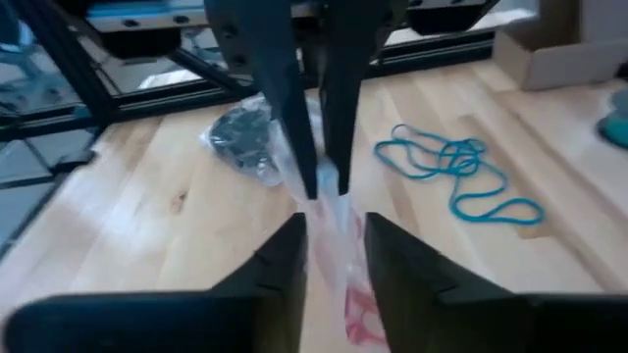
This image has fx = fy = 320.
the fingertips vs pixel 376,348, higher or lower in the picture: higher
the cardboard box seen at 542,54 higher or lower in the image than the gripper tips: higher
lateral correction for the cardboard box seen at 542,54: 25.9 cm right
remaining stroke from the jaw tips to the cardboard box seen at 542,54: 30.3 cm
